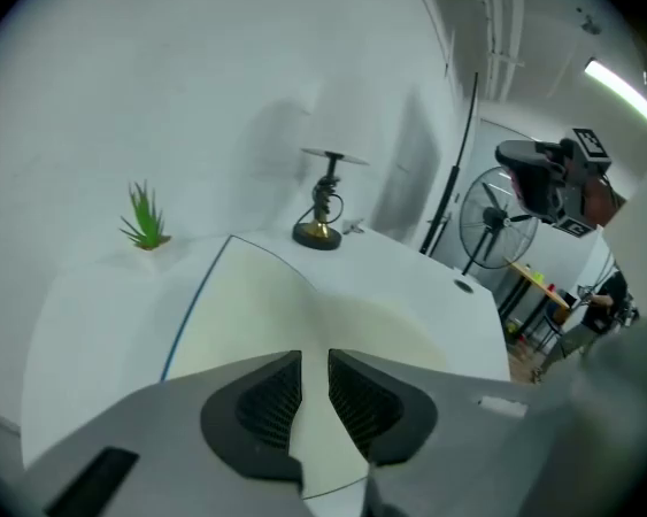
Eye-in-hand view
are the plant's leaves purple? no, the plant's leaves are green.
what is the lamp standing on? the lamp is standing on the white table, near the wall.
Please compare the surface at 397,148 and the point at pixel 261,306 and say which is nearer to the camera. The point at pixel 261,306 is the nearer one.
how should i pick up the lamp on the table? grip it by its slim upright stem and lift slowly, keeping the base level and watching out for the cord.
